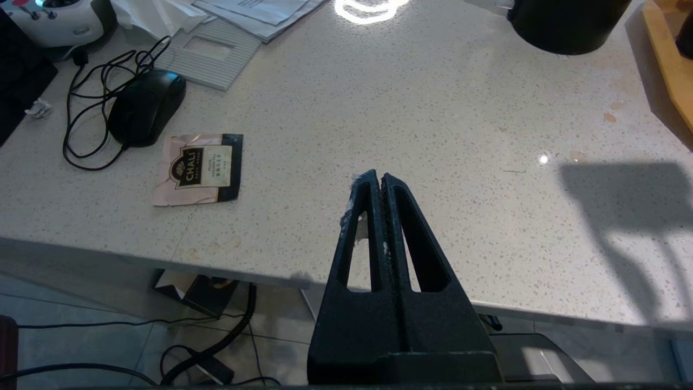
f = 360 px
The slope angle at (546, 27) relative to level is 84°.
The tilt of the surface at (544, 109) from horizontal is 0°.
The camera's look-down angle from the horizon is 61°.
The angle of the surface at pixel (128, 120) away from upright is 71°.
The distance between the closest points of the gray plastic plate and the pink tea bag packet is 7.9 centimeters.
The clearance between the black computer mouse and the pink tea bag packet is 1.1 centimeters.
